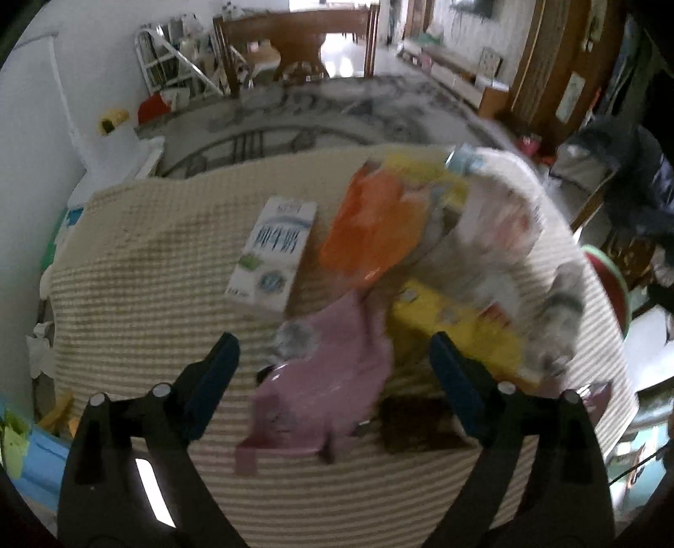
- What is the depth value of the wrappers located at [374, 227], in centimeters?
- 16 centimeters from the camera.
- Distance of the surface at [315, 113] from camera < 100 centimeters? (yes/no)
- Yes.
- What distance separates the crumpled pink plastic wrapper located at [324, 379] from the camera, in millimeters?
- 125 millimeters or so.
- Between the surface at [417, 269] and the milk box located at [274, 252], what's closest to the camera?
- The surface at [417, 269], by the look of it.
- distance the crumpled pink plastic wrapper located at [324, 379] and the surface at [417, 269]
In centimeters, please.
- 10 centimeters
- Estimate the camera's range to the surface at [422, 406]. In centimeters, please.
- Approximately 18 centimeters.
